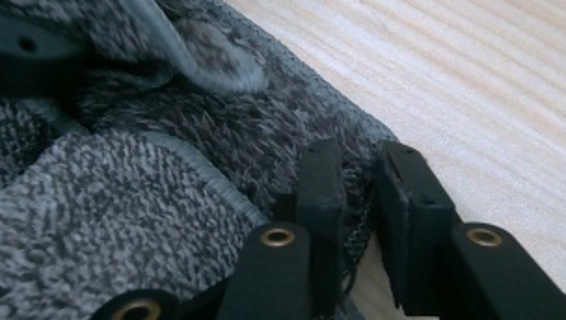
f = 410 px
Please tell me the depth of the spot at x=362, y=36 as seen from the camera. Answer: The photo places the spot at x=362, y=36 at a depth of 0.133 metres.
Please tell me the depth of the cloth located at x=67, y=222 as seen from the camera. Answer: In camera coordinates, the cloth located at x=67, y=222 has a depth of 0.071 metres.
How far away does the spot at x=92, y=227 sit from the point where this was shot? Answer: The distance between the lens and the spot at x=92, y=227 is 0.072 metres.
